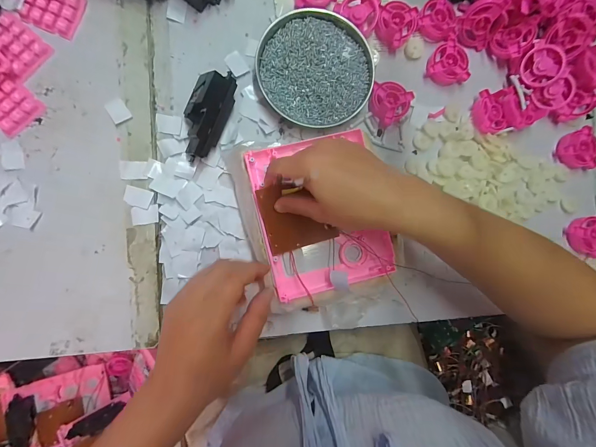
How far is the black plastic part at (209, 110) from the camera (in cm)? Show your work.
Endpoints: (229, 72), (190, 161)
Real size: about 10.8 cm
Apparent size = sqrt((229 - 190)^2 + (161 - 72)^2) = 97 px
Focal length: about 290 px
Depth = focal length * real size / apparent size = 290 * 10.8 / 97 = 32.3 cm
